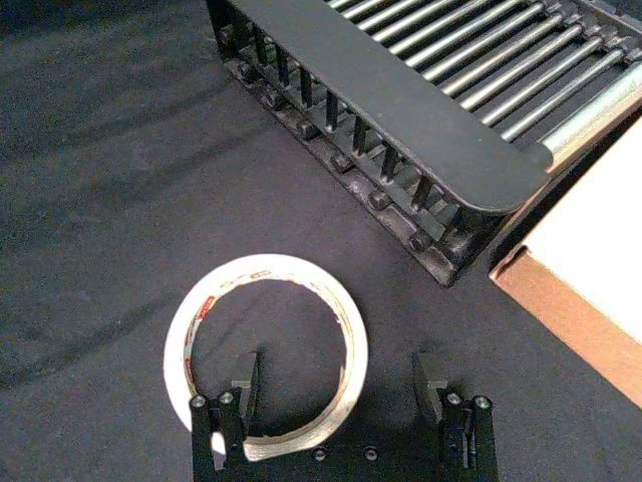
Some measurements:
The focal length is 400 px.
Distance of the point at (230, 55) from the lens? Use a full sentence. The z-distance from the camera to the point at (230, 55) is 10.8 in.
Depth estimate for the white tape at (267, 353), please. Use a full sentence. Relative to the camera, the white tape at (267, 353) sits at a depth of 7.5 in.
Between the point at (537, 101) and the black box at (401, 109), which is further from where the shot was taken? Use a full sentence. Between the black box at (401, 109) and the point at (537, 101), the greater distance from the camera belongs to the point at (537, 101).
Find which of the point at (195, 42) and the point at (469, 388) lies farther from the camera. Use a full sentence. Between the point at (195, 42) and the point at (469, 388), the greater distance from the camera belongs to the point at (195, 42).
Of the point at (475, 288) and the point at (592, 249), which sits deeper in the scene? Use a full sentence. Comparing how far the point at (475, 288) and the point at (592, 249) are from the camera, the farther is the point at (475, 288).
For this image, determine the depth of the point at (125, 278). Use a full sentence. From where the picture was taken, the point at (125, 278) is about 8.2 in away.
